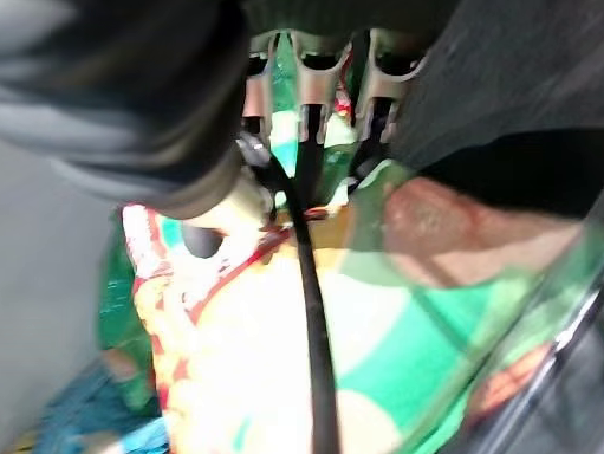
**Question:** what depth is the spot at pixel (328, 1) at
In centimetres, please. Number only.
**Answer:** 6.6

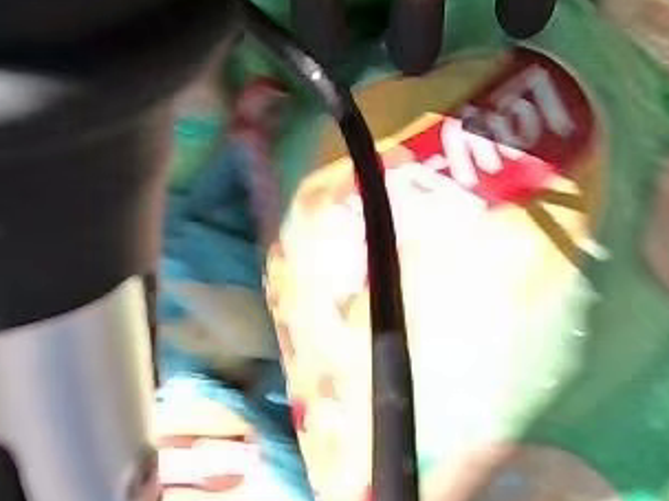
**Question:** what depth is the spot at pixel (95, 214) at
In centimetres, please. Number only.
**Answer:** 6.1

